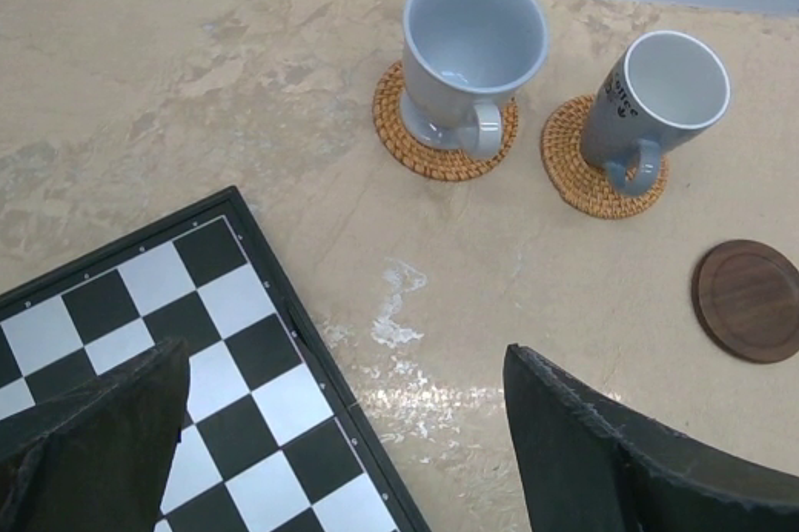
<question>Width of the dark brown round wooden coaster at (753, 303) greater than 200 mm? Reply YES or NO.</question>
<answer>NO</answer>
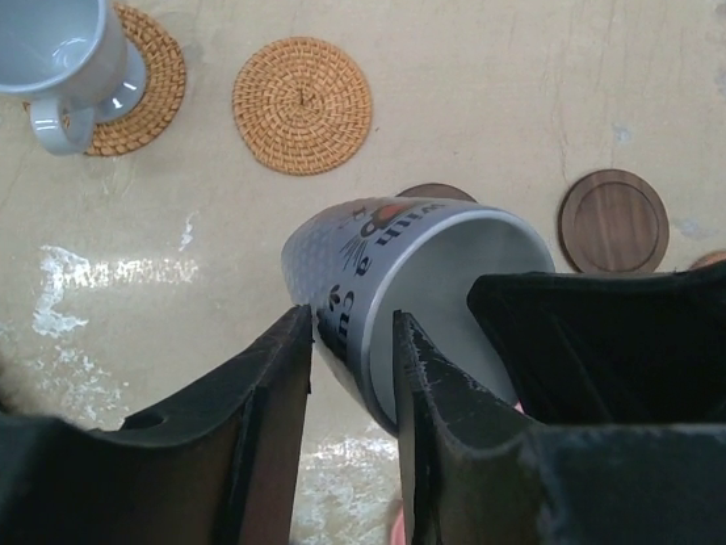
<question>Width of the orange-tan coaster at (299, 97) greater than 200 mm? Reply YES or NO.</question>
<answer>NO</answer>
